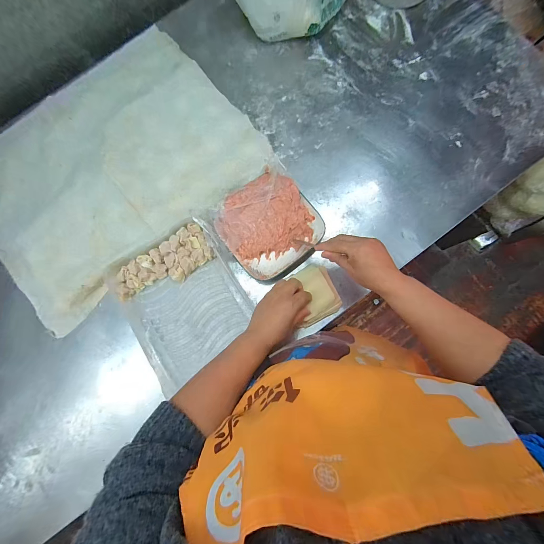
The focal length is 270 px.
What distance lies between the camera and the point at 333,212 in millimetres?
551

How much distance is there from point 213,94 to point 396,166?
0.415 meters

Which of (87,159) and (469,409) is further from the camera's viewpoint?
(87,159)

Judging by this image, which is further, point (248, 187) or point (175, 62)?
point (175, 62)

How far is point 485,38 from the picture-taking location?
58.0cm

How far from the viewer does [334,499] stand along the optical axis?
16.7cm

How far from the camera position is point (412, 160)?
1.827 feet

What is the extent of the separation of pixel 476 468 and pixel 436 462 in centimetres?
2.2

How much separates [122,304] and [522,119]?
2.984 ft

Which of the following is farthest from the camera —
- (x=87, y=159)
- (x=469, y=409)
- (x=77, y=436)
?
(x=87, y=159)

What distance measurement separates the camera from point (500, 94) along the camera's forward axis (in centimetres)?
56.3

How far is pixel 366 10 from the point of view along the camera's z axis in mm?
605

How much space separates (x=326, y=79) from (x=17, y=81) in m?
0.686

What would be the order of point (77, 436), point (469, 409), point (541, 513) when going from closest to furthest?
point (541, 513) → point (469, 409) → point (77, 436)

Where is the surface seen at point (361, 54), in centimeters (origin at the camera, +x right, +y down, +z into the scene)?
(19.8, -48.3, 59.1)

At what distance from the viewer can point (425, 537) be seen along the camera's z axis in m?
0.144

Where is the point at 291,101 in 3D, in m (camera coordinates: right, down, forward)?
(0.044, -0.377, 0.588)

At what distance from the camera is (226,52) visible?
2.004 ft

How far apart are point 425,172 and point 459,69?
24.8 cm

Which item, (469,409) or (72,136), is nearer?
(469,409)

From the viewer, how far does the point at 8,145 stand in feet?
1.996

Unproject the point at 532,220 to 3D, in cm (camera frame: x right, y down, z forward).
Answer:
(81.4, -16.1, 83.3)

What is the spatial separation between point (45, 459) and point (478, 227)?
152.3cm
